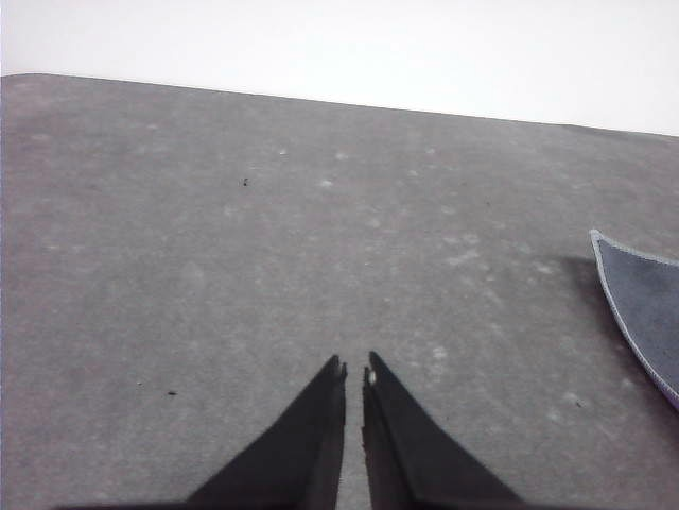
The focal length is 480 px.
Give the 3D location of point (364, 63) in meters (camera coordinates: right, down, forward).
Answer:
(0.016, -0.269, 0.682)

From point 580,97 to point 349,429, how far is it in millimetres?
675

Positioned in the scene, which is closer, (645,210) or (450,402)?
(450,402)

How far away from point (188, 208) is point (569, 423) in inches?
12.60

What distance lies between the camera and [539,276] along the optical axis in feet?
1.258

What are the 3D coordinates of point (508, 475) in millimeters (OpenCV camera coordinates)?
(74, 106, 232)

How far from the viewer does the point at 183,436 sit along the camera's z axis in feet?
0.750

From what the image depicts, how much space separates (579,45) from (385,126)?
12.01 inches

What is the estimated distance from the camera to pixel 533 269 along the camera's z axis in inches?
15.42

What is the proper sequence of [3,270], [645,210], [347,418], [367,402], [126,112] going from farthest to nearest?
[126,112] > [645,210] > [3,270] > [347,418] > [367,402]

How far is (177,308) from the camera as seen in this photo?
301 mm

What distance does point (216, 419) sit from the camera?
238 millimetres

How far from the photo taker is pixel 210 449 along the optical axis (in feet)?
0.736

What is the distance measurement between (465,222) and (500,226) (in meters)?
0.032

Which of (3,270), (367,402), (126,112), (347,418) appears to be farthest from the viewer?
(126,112)

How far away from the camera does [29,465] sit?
0.678ft

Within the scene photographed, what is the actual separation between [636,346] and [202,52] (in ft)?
2.039

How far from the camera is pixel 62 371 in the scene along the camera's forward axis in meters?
0.251

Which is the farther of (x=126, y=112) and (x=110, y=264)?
(x=126, y=112)

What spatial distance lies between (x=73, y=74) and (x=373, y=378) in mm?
730

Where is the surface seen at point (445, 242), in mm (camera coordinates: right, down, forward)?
(78, -10, 411)

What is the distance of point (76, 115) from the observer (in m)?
0.545

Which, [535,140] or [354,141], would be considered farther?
[535,140]
